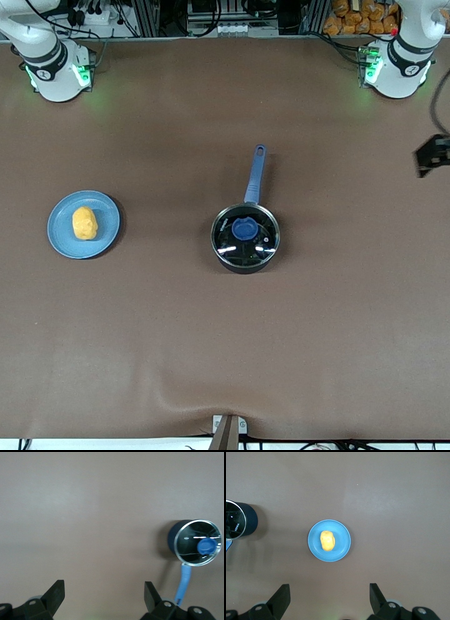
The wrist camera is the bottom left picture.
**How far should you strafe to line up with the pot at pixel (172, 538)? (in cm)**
Right 23.4 cm

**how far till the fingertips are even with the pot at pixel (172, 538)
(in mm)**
About 353 mm

